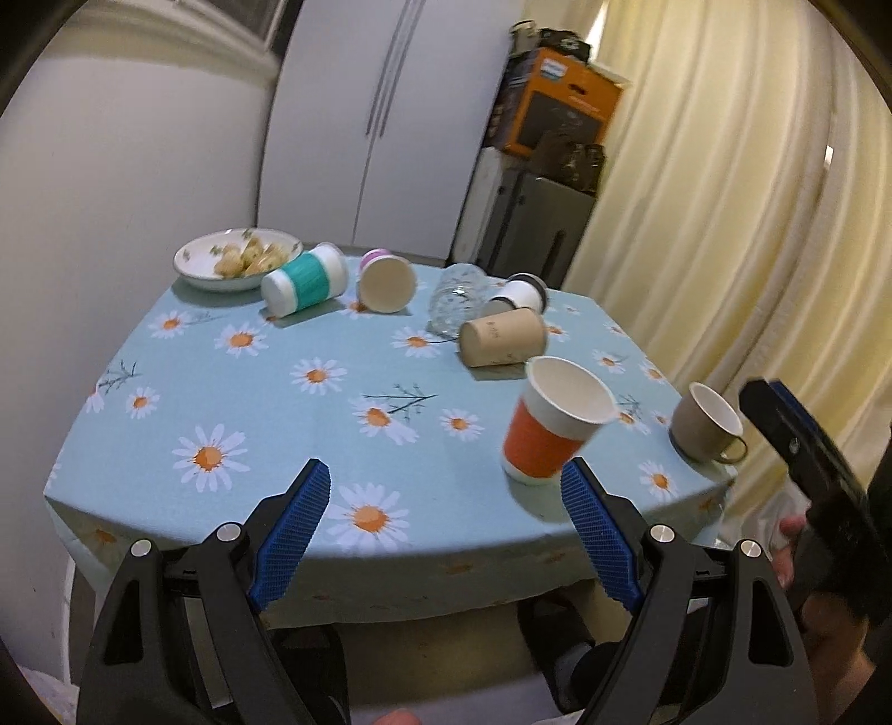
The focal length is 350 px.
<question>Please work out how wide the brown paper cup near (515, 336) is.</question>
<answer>The breadth of the brown paper cup near (515, 336) is about 0.057 m.</answer>
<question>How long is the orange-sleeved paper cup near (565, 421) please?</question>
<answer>Physically, the orange-sleeved paper cup near (565, 421) is about 0.103 m in length.</answer>
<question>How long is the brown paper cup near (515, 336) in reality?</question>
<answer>The span of the brown paper cup near (515, 336) along its longest direction is 0.104 m.</answer>
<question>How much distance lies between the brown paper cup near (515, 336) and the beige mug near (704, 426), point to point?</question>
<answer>The straight-line distance between the brown paper cup near (515, 336) and the beige mug near (704, 426) is 0.262 m.</answer>
